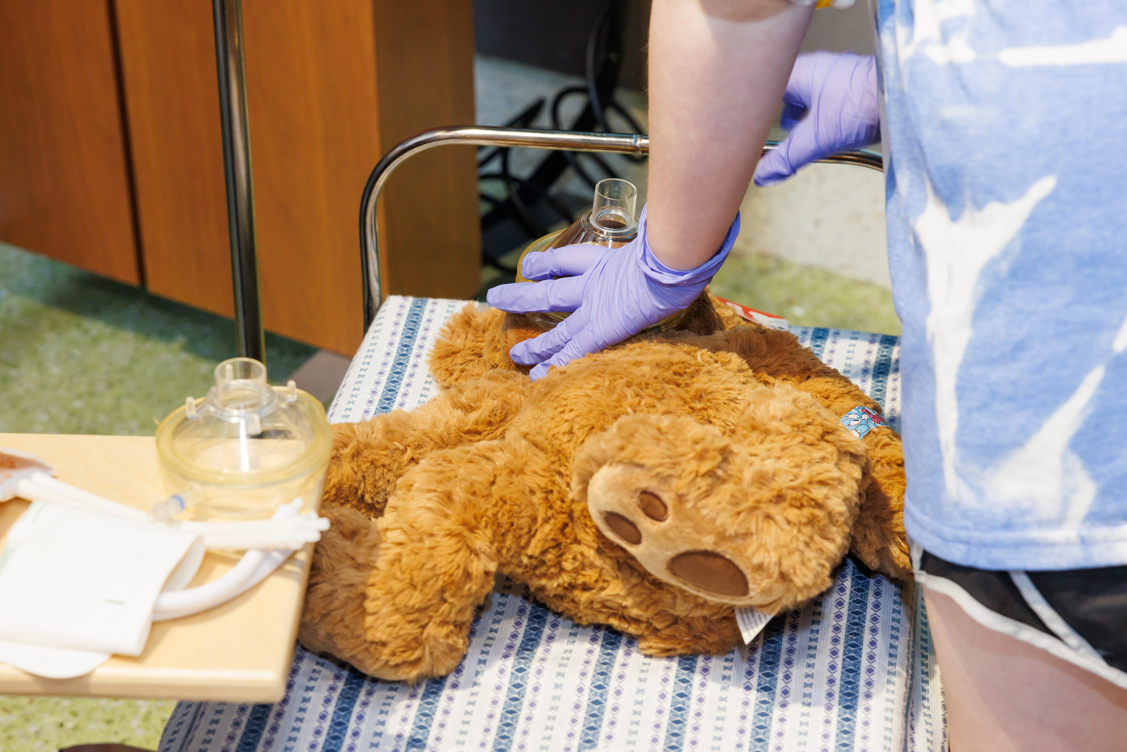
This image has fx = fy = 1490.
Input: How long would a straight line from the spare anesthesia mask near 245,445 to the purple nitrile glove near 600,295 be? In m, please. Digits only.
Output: 0.366
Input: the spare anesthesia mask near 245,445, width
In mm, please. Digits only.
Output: 107
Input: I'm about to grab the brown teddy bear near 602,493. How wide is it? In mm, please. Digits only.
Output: 238
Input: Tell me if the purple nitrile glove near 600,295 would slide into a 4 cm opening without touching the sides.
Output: No.
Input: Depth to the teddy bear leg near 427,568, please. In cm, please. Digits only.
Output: 100.1
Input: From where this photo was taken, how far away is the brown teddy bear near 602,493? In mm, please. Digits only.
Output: 970
